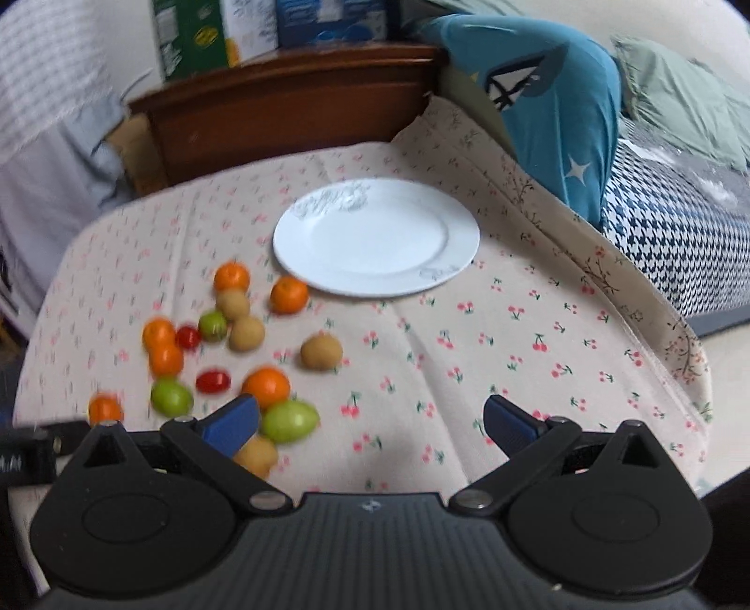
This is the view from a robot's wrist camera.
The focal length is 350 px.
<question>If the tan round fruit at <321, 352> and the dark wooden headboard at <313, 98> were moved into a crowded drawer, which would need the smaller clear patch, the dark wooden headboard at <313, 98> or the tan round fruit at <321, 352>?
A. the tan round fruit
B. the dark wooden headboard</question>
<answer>A. the tan round fruit</answer>
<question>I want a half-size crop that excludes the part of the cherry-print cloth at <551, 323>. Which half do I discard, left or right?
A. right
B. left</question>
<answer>A. right</answer>
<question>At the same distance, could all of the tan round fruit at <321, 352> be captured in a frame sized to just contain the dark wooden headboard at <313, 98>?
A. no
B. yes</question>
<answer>B. yes</answer>
